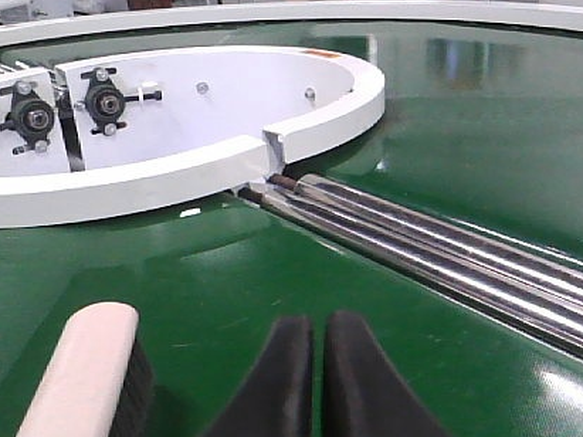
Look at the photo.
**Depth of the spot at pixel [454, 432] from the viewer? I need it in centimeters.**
34.6 centimeters

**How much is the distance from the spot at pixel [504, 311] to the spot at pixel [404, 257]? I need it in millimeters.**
95 millimeters

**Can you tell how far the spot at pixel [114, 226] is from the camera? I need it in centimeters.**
60.3 centimeters

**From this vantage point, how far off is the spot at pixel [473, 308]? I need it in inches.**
17.8 inches

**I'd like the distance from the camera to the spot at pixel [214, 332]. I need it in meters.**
0.447 meters

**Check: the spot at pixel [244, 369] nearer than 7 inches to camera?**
No

